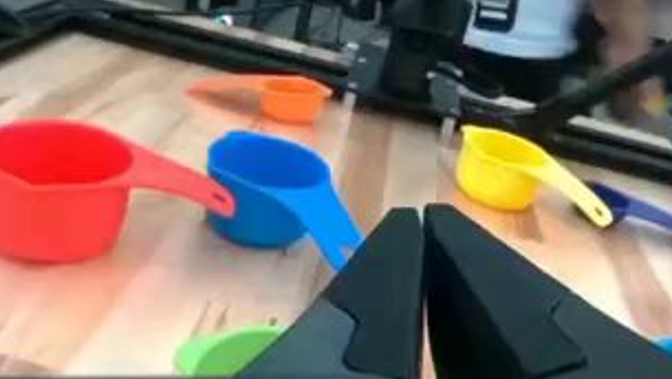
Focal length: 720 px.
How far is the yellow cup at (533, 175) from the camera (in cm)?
57.9
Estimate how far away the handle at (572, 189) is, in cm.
58.1
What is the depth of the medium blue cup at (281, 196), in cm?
44.3
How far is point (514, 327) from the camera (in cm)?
6.7
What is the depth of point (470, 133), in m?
0.638
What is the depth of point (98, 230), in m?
0.397
